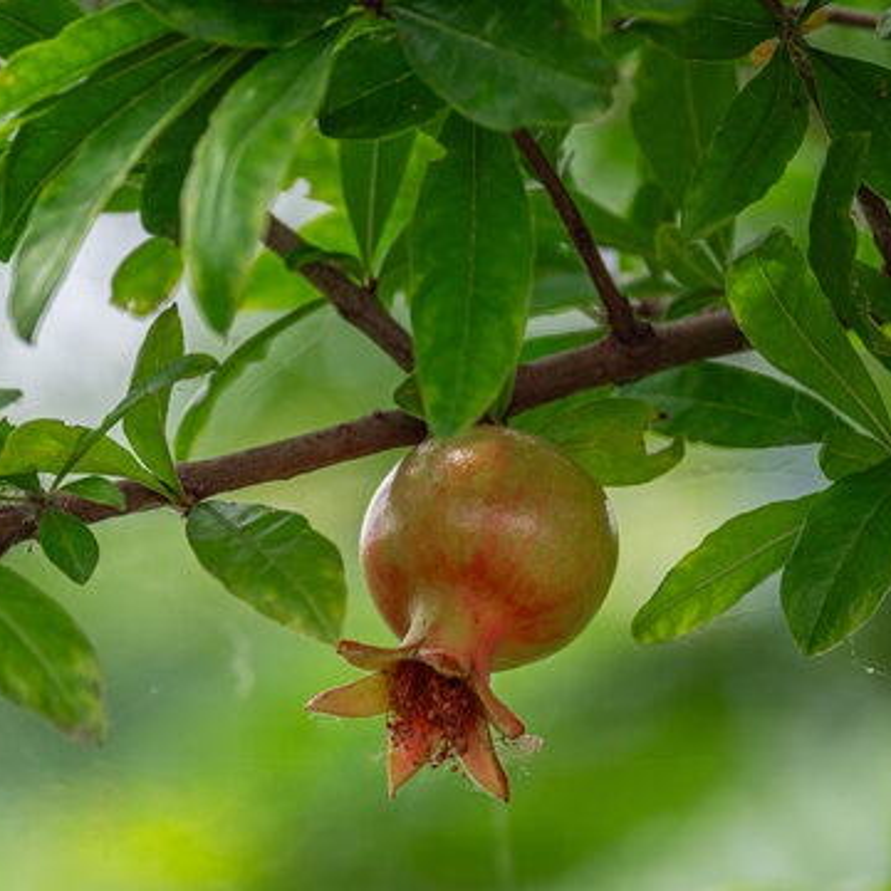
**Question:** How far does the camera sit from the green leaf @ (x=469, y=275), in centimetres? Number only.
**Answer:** 41.1

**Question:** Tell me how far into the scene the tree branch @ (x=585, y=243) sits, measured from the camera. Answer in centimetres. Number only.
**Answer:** 48.3

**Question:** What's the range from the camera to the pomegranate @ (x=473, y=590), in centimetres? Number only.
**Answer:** 44.9

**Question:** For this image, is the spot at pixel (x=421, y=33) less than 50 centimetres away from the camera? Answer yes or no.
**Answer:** yes

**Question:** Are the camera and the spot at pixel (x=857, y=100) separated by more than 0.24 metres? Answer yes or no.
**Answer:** yes

